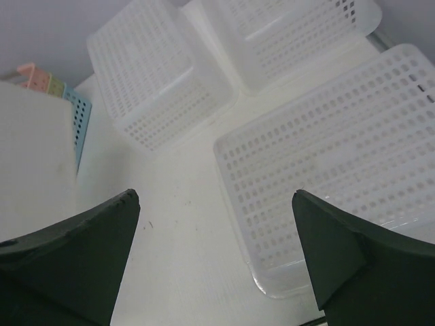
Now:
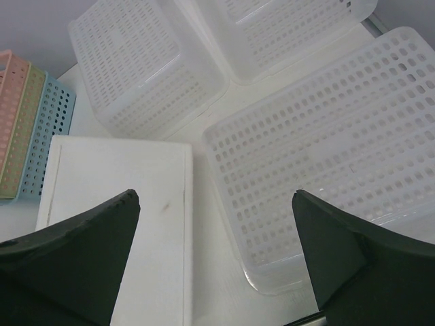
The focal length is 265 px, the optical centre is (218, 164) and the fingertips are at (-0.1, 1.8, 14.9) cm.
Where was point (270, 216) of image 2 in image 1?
[278, 222]
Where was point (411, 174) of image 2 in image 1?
[413, 183]
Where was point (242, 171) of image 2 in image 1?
[252, 179]
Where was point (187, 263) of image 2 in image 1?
[199, 267]
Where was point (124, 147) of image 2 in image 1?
[140, 155]
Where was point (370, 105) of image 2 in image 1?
[373, 117]
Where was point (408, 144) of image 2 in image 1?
[409, 155]
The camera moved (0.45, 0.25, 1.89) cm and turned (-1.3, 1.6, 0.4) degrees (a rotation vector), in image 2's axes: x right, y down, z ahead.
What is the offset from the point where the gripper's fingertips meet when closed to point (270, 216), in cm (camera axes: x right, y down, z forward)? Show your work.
In image 1: (278, 222)
Lens distortion: small
Corrected for the turn = (278, 222) rotated by (1.3, -1.6, -0.4) degrees = (270, 215)
Parallax in y = 215 − 216 = -1 px, too small to triangulate
Estimated depth ≈ 28.9 cm
Right of the camera = (x − centre x) × depth / focal length = (270 − 218) × 28.9 / 265 = 5.7 cm
Down from the camera = (y − centre y) × depth / focal length = (216 − 164) × 28.9 / 265 = 5.7 cm
Offset = (right, down, depth) − fingertips = (5.7, 5.7, 28.9) − (-0.1, 1.8, 14.9) = (5.8, 3.9, 14.0) cm
Would the fingertips close on that exact spot? no
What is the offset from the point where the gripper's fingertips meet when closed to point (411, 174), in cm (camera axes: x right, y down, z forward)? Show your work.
In image 1: (413, 183)
Lens distortion: small
Corrected for the turn = (413, 183) rotated by (1.3, -1.6, -0.4) degrees = (402, 175)
Parallax in x = 402 − 411 = -9 px, too small to triangulate
Estimated depth ≈ 24.8 cm
Right of the camera ≈ 18.3 cm
Down from the camera ≈ 0.9 cm
Offset = (right, down, depth) − fingertips = (18.3, 0.9, 24.8) − (-0.1, 1.8, 14.9) = (18.4, -0.9, 9.9) cm
Would the fingertips close on that exact spot? no
